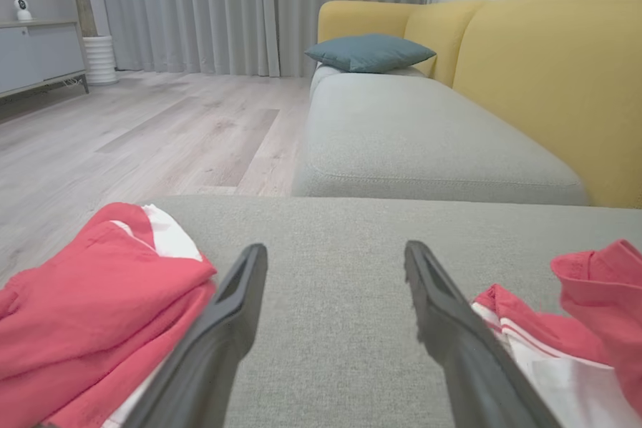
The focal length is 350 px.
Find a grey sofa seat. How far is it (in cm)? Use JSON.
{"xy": [338, 392], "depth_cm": 21.8}
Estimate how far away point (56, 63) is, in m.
2.230
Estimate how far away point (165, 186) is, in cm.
129.0
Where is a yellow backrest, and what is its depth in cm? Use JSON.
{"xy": [637, 76], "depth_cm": 59.6}
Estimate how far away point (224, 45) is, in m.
3.427
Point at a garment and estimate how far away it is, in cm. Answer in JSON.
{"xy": [58, 341], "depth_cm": 20.5}
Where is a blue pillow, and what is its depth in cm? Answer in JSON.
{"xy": [373, 52], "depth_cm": 159.3}
